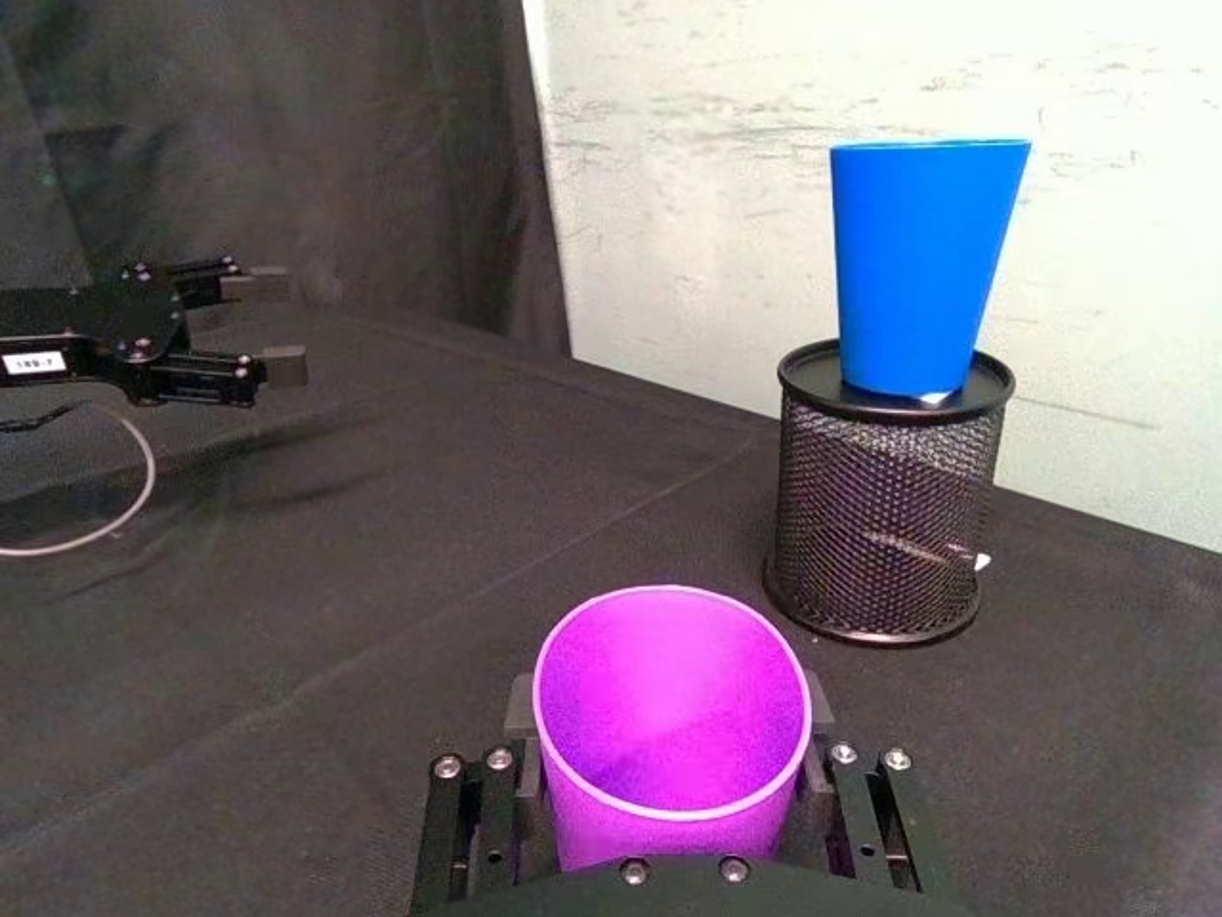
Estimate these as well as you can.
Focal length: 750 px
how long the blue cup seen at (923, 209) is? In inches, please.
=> 3.3 inches
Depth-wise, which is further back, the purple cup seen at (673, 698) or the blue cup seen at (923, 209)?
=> the blue cup
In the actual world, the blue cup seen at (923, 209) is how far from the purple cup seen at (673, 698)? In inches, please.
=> 6.6 inches
